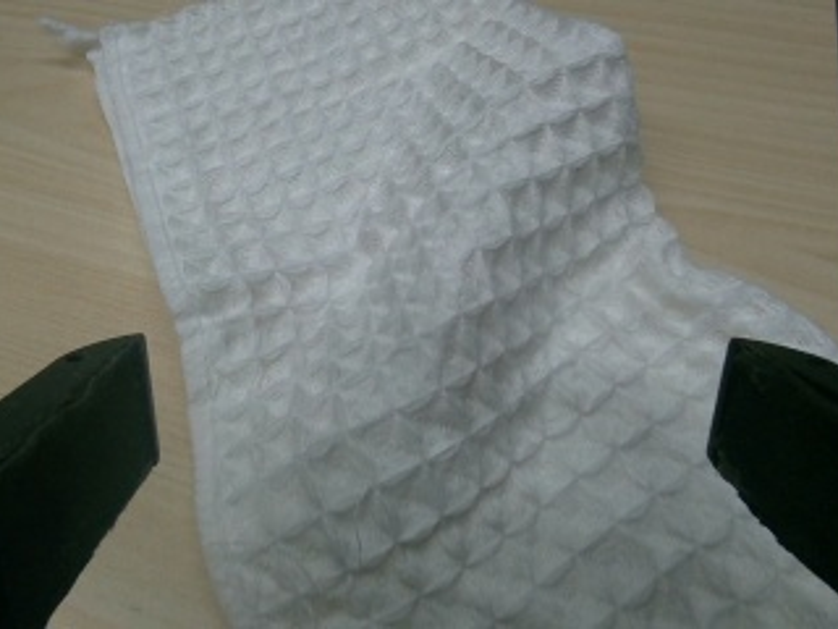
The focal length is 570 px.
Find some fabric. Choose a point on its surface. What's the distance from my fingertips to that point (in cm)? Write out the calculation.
Where the fingertips would meet: at (423, 358), depth ≈ 11.2 cm
Fabric: at (454, 323), depth ≈ 12.3 cm
Ahead = object depth - fingertip depth = 12.3 - 11.2 = 1.1 cm
Right of the fingertips ≈ 0.8 cm
Down from the fingertips ≈ -0.7 cm
Distance = √(ahead² + right² + down²) = √(1.1² + 0.8² + (-0.7)²) = 1.5 cm
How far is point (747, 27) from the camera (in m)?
0.204
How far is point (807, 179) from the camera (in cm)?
16.9
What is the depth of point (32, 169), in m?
0.192
